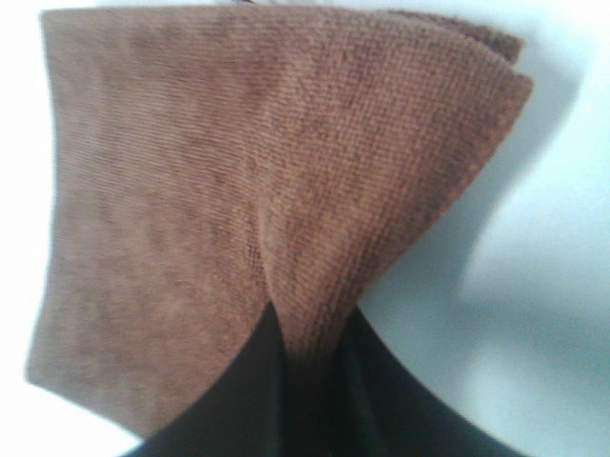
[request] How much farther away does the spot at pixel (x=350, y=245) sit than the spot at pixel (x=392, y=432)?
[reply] 1.4 inches.
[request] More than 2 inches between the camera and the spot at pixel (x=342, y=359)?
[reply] Yes.
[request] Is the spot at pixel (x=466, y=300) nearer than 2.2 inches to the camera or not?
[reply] No.
